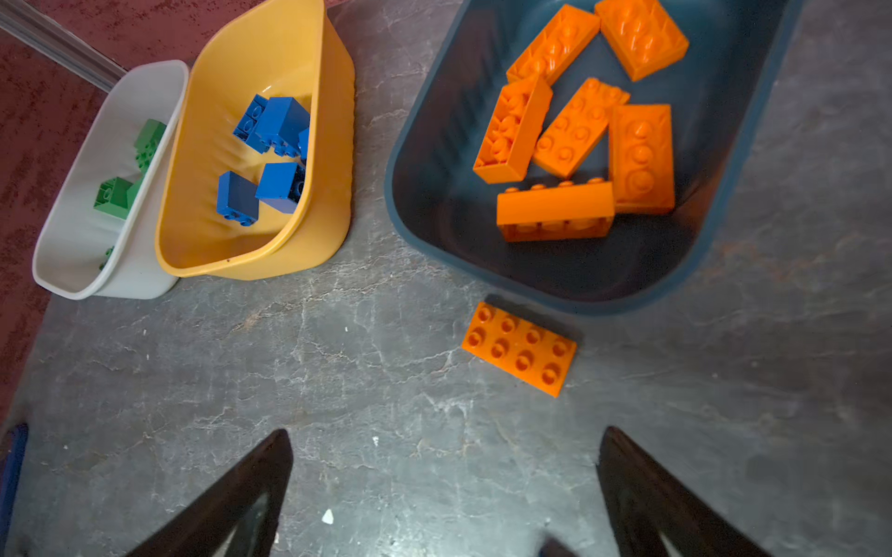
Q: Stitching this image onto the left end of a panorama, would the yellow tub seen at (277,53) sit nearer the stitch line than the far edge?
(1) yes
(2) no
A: 2
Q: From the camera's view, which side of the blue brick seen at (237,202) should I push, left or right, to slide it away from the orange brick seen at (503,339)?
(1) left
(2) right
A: 2
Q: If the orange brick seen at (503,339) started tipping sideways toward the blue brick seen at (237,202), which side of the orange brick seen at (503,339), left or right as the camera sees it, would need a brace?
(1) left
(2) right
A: 1
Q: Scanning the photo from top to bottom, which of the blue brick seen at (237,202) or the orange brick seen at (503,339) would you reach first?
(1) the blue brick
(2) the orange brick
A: 1
